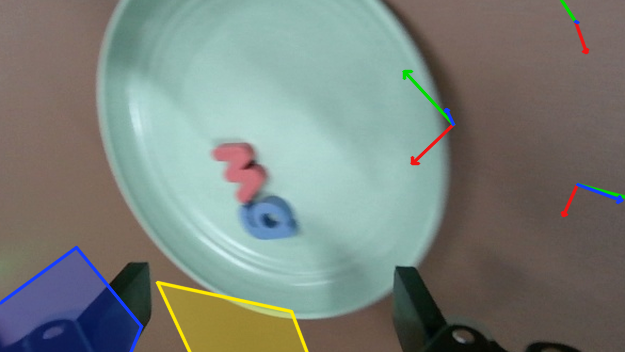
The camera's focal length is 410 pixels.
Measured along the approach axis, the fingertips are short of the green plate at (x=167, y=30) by 0.076 m.
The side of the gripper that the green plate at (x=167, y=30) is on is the left.
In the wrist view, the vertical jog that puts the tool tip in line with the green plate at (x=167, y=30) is 0.112 m up.
